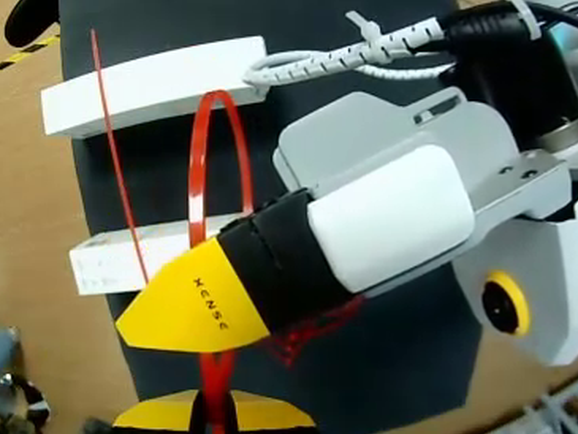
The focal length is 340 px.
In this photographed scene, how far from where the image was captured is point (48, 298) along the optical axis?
1.192 m

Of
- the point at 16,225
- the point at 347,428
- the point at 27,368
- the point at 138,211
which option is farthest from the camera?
the point at 27,368

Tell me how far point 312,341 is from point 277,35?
48.4cm

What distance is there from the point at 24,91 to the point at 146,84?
1257mm

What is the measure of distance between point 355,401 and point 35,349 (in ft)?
5.080

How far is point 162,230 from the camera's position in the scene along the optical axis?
415 mm

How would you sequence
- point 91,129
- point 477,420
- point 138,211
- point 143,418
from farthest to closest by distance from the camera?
point 477,420 > point 138,211 > point 91,129 > point 143,418

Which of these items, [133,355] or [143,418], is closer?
[143,418]

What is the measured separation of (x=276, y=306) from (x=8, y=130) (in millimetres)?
1606

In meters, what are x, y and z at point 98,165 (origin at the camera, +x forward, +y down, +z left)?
(0.442, -0.084, 0.280)

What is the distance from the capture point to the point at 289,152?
76mm

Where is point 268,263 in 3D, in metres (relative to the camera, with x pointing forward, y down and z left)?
(0.069, 0.010, 0.004)

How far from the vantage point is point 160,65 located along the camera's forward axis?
0.334m

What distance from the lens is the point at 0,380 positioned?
1.157 metres

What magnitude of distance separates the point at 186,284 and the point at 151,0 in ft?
1.714

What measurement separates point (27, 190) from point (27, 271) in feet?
1.241

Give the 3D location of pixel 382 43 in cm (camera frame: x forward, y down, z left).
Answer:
(10.5, -6.1, -3.5)

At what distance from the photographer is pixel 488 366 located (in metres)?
1.517

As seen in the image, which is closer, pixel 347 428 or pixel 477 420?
pixel 347 428

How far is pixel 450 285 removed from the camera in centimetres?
55.2

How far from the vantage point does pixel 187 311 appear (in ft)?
0.248

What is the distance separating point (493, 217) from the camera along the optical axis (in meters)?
0.063

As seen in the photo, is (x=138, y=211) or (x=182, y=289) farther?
(x=138, y=211)
